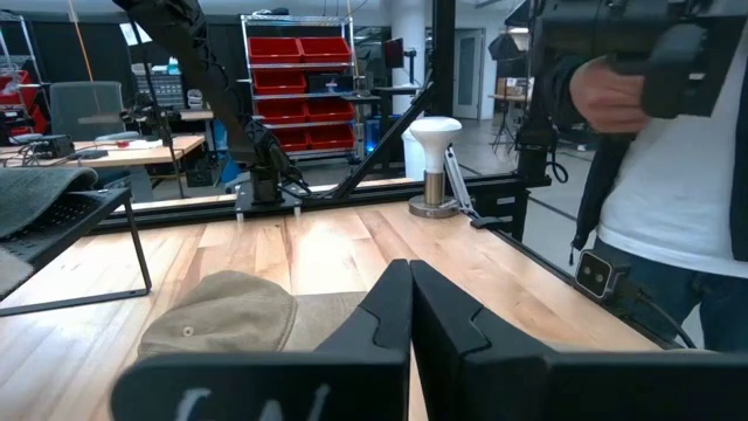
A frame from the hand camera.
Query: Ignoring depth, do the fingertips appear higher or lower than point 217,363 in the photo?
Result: In the photo, the fingertips appear higher than point 217,363.
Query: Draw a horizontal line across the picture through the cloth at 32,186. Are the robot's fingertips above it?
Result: No.
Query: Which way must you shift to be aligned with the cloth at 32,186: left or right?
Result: Looks like left.
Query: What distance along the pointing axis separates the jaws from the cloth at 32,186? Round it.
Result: Around 9 inches to go.
